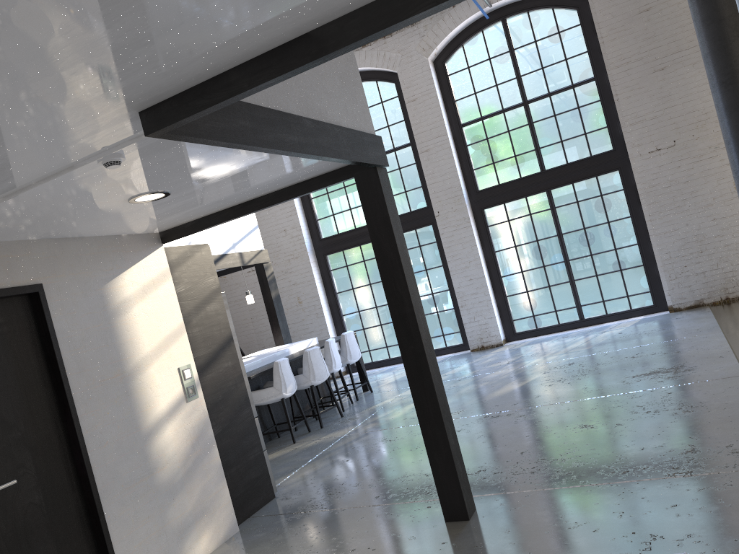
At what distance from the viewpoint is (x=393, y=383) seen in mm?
9403

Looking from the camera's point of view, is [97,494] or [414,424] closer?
[97,494]

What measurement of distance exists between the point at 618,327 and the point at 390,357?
13.0 ft

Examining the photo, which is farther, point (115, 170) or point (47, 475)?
point (47, 475)

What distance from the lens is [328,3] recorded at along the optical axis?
5.59ft

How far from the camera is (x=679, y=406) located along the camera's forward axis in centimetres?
493

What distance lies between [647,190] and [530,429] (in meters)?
5.27

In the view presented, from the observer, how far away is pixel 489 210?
1039cm

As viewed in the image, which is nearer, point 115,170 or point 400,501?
point 115,170

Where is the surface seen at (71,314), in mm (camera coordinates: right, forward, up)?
(-1804, 3879, -165)

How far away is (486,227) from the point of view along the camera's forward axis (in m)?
10.4

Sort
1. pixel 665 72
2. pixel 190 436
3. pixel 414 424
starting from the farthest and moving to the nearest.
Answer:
1. pixel 665 72
2. pixel 414 424
3. pixel 190 436

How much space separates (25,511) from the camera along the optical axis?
3.41 metres

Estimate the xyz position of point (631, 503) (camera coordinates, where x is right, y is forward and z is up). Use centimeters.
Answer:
(144, 350, -118)

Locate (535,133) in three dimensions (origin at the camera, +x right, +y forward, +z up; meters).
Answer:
(2.57, 9.95, 2.38)

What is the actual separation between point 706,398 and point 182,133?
4.46 metres

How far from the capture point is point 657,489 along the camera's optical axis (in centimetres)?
359

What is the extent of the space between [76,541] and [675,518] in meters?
3.23

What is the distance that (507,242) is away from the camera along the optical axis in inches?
407

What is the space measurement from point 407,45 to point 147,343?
7609 mm

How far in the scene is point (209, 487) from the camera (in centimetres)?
457

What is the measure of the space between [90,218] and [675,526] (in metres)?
3.47

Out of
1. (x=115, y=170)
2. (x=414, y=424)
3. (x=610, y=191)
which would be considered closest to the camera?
(x=115, y=170)
